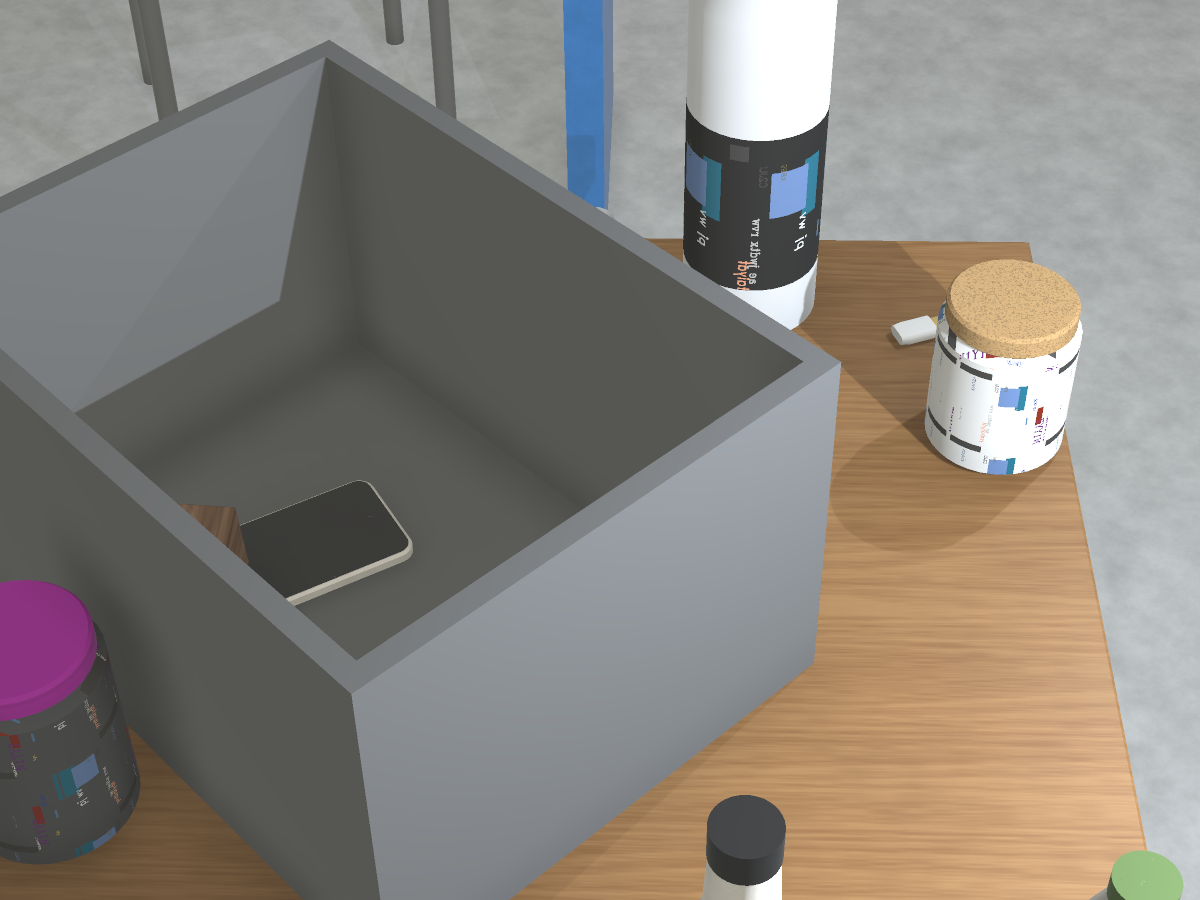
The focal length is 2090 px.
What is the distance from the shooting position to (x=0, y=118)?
3133 mm

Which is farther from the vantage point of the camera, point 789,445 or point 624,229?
point 624,229

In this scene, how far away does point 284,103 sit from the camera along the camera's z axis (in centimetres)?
120.2

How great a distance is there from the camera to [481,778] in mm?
965

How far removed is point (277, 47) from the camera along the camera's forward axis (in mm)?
3268

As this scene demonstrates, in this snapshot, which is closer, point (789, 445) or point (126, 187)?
point (789, 445)

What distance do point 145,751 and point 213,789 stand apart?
6.6 centimetres

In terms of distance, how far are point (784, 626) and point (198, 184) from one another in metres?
0.415

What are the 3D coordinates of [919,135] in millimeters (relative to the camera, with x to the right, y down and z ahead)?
(471, -464, 3077)

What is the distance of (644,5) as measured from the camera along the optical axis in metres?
3.348

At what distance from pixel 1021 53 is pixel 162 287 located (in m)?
2.280

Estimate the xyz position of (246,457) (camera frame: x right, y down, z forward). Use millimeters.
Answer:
(-216, 5, 1277)

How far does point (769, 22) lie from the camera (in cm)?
119.8

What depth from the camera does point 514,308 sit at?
1185mm

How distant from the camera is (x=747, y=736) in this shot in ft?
3.670

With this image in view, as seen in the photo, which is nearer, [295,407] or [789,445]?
[789,445]

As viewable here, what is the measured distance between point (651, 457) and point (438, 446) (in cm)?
18.2
